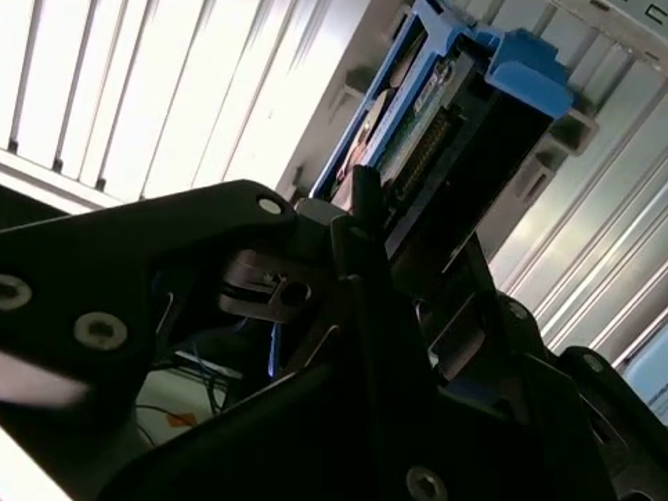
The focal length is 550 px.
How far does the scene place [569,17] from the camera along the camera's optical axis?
416 mm

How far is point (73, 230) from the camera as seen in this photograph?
85mm

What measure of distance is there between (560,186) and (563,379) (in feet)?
1.39

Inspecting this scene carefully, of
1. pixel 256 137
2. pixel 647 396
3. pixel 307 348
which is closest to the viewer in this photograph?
pixel 307 348

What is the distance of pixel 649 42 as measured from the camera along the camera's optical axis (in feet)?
0.97

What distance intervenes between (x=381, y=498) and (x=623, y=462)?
0.06 meters

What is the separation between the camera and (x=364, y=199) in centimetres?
13.4

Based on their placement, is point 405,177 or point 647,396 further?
point 647,396

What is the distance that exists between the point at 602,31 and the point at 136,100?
0.38 m

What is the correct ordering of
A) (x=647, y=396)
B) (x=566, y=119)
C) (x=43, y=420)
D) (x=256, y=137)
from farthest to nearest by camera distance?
(x=647, y=396)
(x=256, y=137)
(x=566, y=119)
(x=43, y=420)

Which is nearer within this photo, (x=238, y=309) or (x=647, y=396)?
(x=238, y=309)

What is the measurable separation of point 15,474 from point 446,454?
0.06 metres

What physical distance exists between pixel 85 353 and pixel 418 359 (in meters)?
0.05

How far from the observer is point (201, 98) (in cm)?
47.1

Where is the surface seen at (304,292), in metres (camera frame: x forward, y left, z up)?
(0.115, 0.006, -0.009)

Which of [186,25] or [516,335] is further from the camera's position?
[186,25]

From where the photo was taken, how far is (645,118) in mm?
449

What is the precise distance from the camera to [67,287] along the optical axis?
0.248ft

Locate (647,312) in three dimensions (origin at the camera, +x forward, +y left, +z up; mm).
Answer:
(543, -324, -63)

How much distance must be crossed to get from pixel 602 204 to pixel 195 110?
372 mm

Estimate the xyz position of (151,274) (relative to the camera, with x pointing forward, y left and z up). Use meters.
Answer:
(0.085, 0.028, -0.004)

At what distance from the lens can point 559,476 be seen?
7.6 cm

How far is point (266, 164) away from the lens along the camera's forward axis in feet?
1.62
